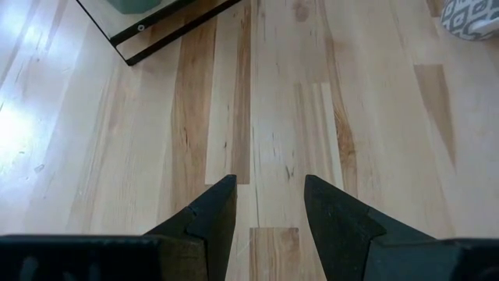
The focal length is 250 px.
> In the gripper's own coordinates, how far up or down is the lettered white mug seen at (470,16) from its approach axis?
It's 9.2 centimeters up.
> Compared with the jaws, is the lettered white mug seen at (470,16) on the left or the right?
Hmm, right.
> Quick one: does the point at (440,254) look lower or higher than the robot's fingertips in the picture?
The point at (440,254) is lower in the picture.
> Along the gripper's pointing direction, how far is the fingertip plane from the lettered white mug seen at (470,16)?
20.6 centimeters or so.
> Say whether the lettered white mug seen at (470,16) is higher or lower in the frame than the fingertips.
The lettered white mug seen at (470,16) is higher in the frame.
